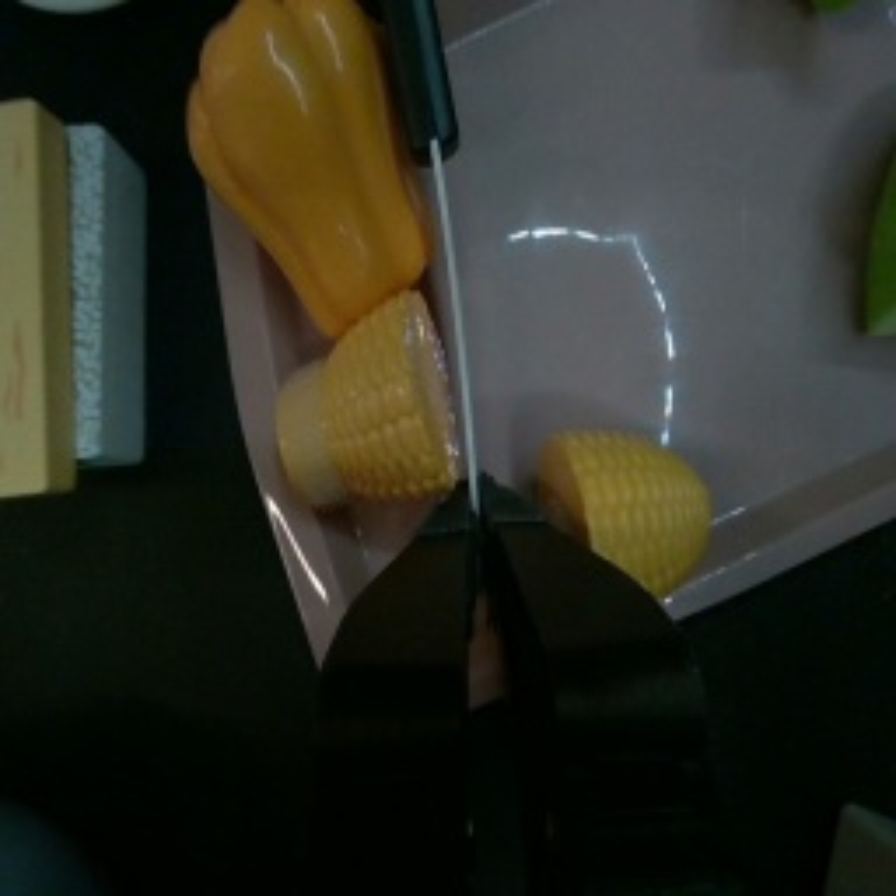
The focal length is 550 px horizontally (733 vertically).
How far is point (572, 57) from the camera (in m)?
0.158
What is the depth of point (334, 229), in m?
0.123
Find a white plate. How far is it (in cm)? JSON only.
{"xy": [663, 211], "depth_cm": 15.3}
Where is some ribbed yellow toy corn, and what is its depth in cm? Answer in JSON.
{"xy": [376, 421], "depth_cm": 12.1}
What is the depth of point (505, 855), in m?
0.142
